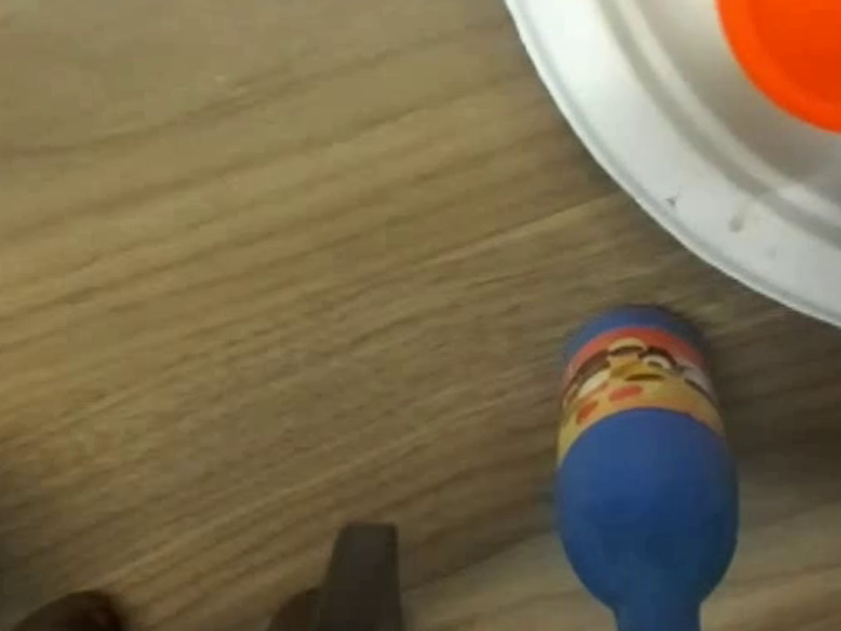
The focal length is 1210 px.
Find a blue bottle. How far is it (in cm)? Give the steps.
Position in the image: (649, 512)
Endpoints: (555, 523), (739, 523)
Apparent size = 739 − 555 = 184 px
Physical size ≈ 3.1 cm
Distance = focal length × physical size ÷ apparent size = 1210 × 3.1 ÷ 184 = 20.4 cm
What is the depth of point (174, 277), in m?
0.267
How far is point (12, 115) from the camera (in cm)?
25.3
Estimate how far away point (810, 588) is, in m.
0.293
